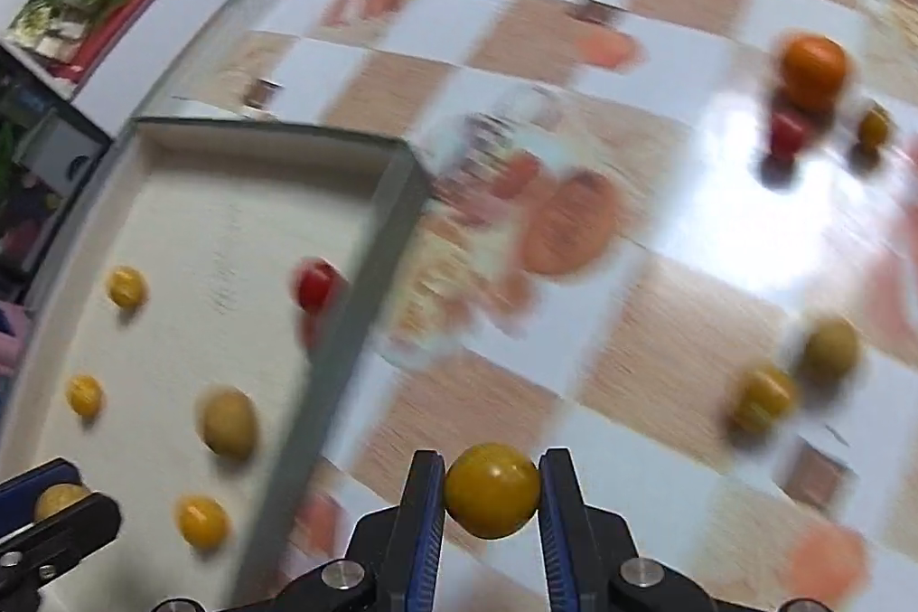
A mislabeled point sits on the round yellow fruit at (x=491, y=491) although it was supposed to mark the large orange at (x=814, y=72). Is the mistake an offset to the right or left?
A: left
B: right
A

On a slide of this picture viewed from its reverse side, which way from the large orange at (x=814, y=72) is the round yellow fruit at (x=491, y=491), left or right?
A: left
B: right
B

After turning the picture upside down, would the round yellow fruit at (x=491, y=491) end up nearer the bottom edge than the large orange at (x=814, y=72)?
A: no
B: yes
A

